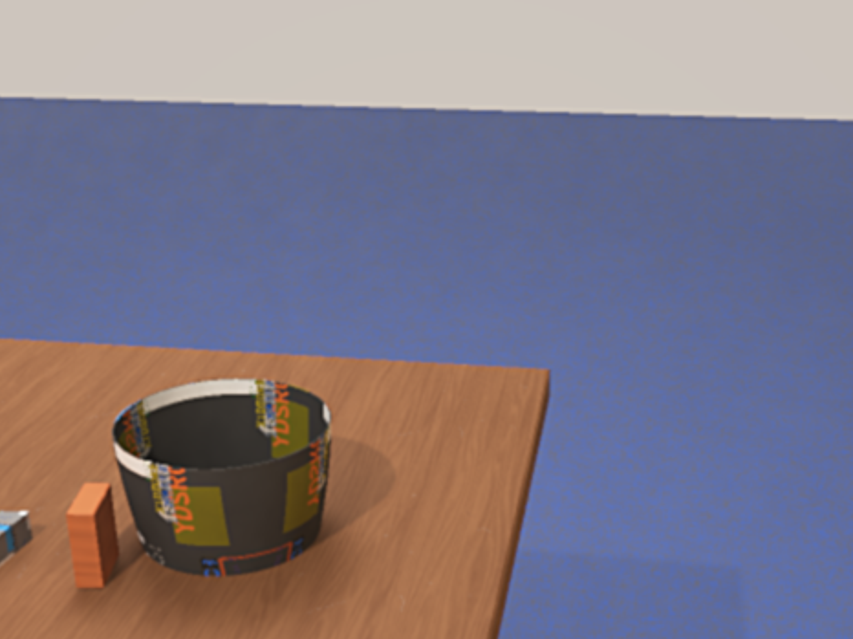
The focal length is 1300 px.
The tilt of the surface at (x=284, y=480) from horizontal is 85 deg.
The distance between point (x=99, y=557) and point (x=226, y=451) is 147mm.
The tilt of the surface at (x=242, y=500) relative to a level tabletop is 84 deg.
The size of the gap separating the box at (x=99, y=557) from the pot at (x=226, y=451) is 8mm.
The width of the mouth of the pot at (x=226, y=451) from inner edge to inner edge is 138mm.
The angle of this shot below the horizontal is 20 deg.
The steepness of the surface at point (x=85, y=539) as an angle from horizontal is 90 deg.
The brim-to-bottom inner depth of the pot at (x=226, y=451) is 77mm.
